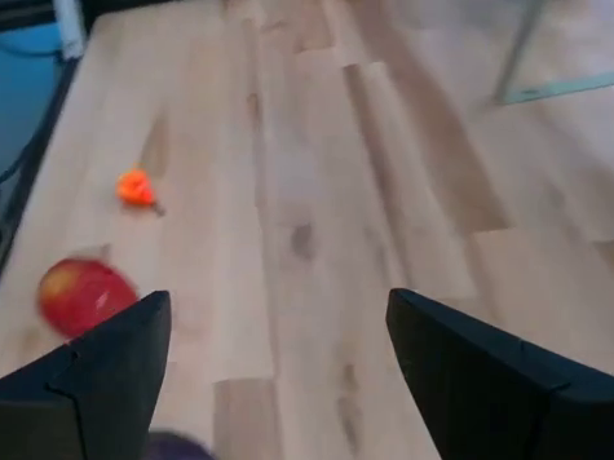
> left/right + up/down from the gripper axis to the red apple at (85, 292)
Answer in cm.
11.2 centimetres left, 7.0 centimetres down
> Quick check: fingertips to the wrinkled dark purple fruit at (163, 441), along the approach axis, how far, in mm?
98 millimetres
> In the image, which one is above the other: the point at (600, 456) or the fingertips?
the fingertips
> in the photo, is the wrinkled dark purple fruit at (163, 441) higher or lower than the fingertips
lower
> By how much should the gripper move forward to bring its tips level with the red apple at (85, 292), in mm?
135 millimetres
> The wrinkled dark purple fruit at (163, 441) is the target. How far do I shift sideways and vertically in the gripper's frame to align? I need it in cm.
6.3 centimetres left, 15.2 centimetres down
